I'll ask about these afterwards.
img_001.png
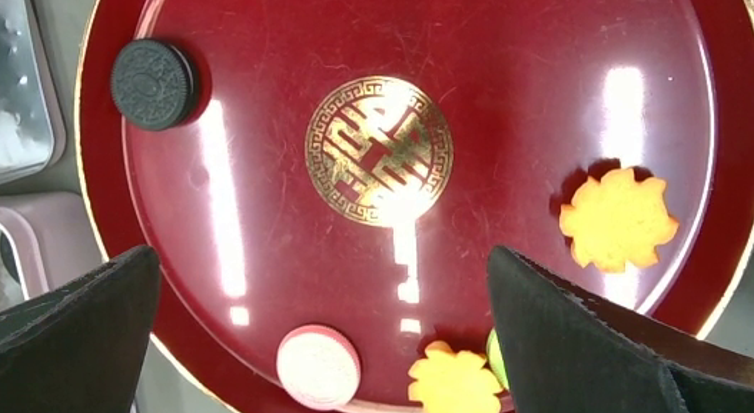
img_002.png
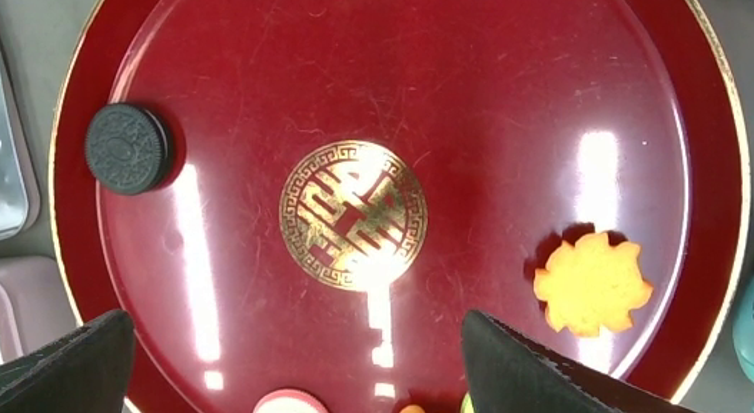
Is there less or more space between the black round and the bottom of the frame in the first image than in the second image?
More
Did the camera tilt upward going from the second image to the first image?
No
